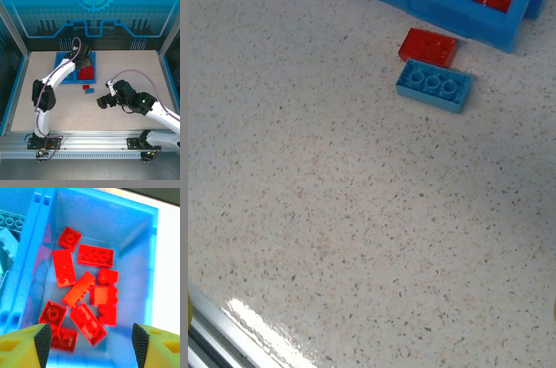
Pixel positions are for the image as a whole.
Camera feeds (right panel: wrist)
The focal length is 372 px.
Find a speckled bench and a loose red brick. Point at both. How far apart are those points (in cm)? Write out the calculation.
Speckled bench: pixel (251, 192), depth ≈ 37.1 cm
Loose red brick: pixel (427, 45), depth ≈ 35.8 cm
Difference across the image ≈ 22.5 cm
Depth difference = 37.1 - 35.8 = 1.3 cm
Total distance = sqrt(difference across the image^2 + depth difference^2) = sqrt(22.5^2 + 1.3^2) = 22.5 cm
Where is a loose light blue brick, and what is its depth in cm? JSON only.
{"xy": [433, 84], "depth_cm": 35.4}
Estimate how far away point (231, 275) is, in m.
0.347
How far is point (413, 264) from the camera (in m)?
0.315
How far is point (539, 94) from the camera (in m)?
0.340
